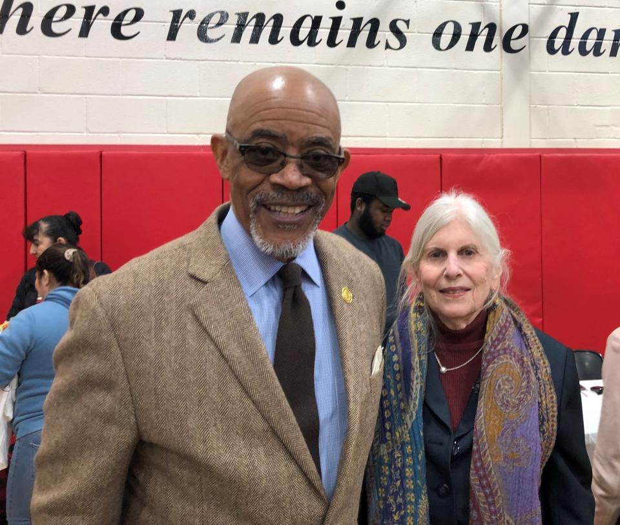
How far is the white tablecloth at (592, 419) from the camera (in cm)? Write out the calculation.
Edges: (585, 380), (591, 459)
Actual span ≈ 33.1 cm
Span in pixels = sqrt((591 - 585)^2 + (459 - 380)^2) = 79 px
Focal length ≈ 640 px
Distance = focal length * actual span / span in pixels = 640 * 33.1 / 79 = 268.2 cm
